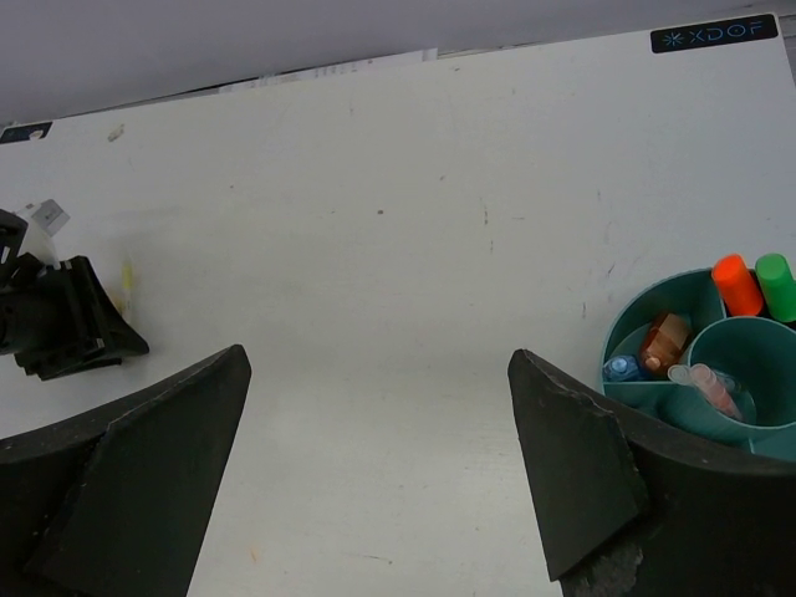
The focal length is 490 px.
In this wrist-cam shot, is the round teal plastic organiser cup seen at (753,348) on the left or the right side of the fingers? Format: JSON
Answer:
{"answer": "right"}
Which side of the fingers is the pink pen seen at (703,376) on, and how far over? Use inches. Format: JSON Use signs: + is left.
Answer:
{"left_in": -5.7}
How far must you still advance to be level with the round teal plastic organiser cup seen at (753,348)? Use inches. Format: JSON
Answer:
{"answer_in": 3.3}
